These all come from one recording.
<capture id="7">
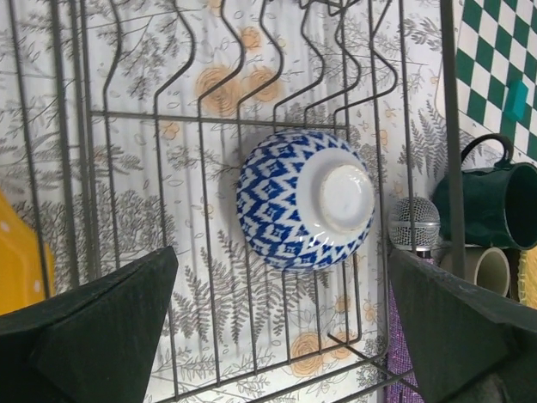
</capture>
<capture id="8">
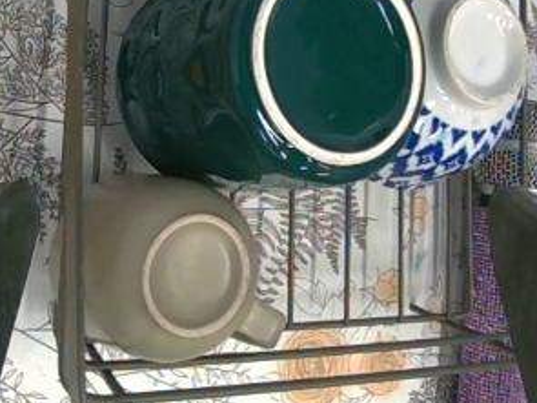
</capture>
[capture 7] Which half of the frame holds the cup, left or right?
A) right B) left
A
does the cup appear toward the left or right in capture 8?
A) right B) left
B
